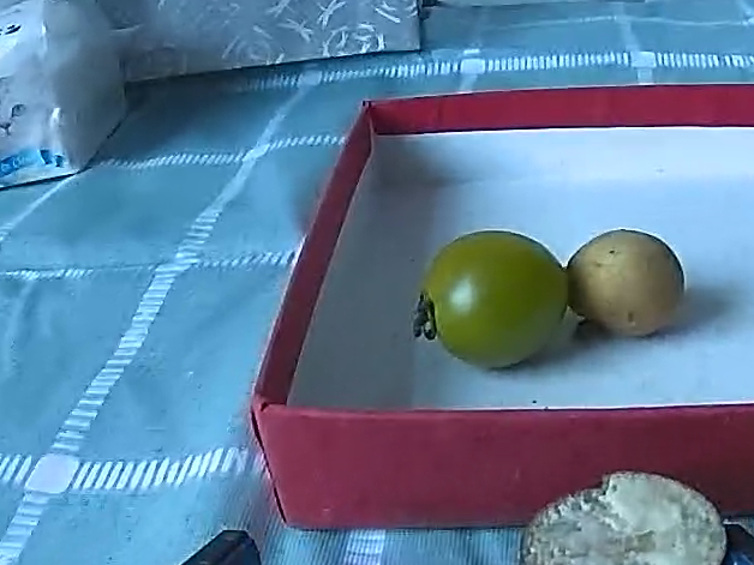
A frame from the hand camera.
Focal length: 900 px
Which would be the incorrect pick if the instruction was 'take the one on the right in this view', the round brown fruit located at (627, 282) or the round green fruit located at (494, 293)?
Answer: the round green fruit
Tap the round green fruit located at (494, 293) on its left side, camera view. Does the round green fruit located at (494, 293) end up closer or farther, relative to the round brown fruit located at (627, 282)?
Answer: closer
